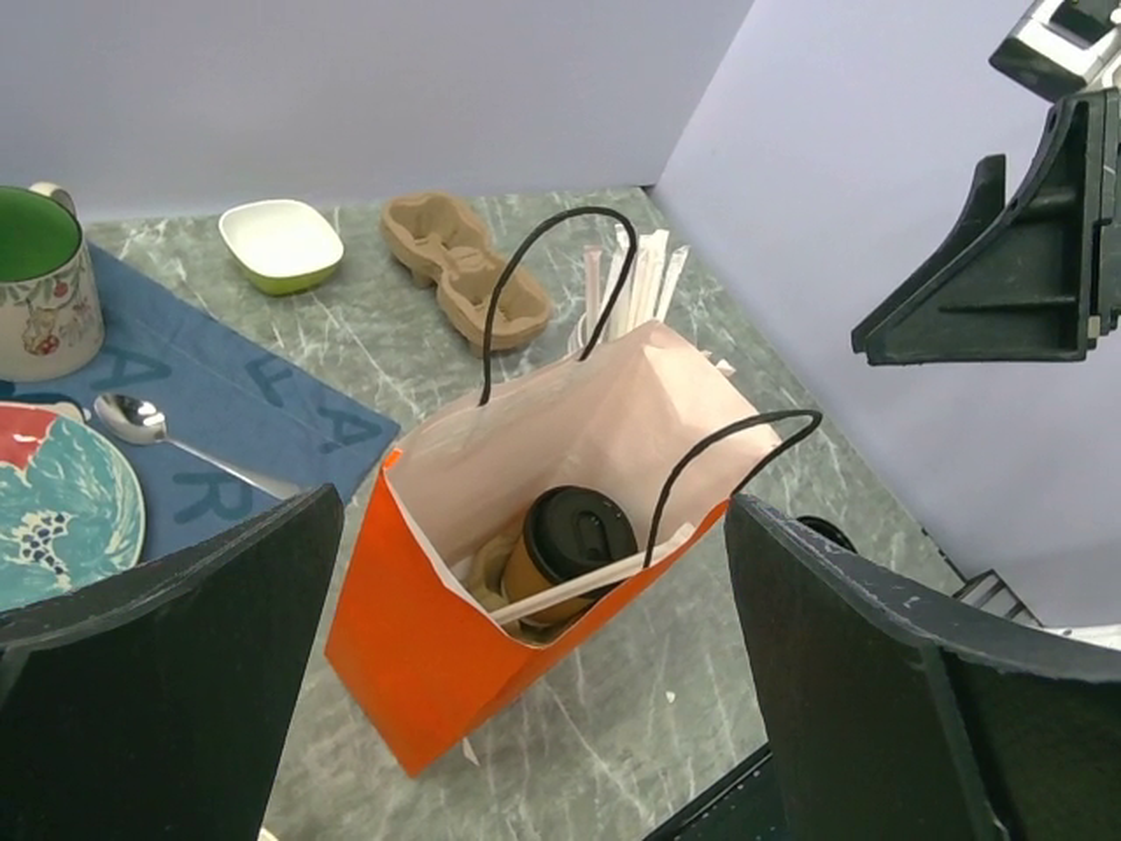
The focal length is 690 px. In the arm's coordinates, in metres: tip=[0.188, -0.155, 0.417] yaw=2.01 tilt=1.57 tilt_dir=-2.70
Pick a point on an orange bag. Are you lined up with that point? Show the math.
Orange bag: at (608, 419)
Spot straight below the gripper: (324, 821)
Gap right in the image ≈ 0.127 m
Gap up in the image ≈ 0.238 m
Image right, in the arm's axes = (cos(yaw), sin(yaw)) = (cos(2.01), sin(2.01)) = (-0.425, 0.905)
Image up, in the arm's axes = (-sin(yaw), cos(yaw)) = (-0.905, -0.425)
Move = gap right × image right + gap up × image up = 0.127 × (-0.425, 0.905) + 0.238 × (-0.905, -0.425) = (-0.269, 0.014) m
Goal = tip + move = (0.188, -0.155) + (-0.269, 0.014) = (-0.081, -0.141) m
Length of the move = √((-0.269)² + 0.014²) = 0.269 m
Lined up (within 0.02 m)? 0.269 ≥ 0.02, so no
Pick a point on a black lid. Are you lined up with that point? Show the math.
Black lid: at (578, 533)
Spot straight below the gripper: (324, 821)
Gap right in the image ≈ 0.123 m
Gap up in the image ≈ 0.169 m
Image right, in the arm's axes = (cos(yaw), sin(yaw)) = (cos(2.01), sin(2.01)) = (-0.425, 0.905)
Image up, in the arm's axes = (-sin(yaw), cos(yaw)) = (-0.905, -0.425)
Move = gap right × image right + gap up × image up = 0.123 × (-0.425, 0.905) + 0.169 × (-0.905, -0.425) = (-0.205, 0.039) m
Goal = tip + move = (0.188, -0.155) + (-0.205, 0.039) = (-0.017, -0.116) m
Length of the move = √((-0.205)² + 0.039²) = 0.209 m
Lined up (within 0.02 m)? 0.209 ≥ 0.02, so no
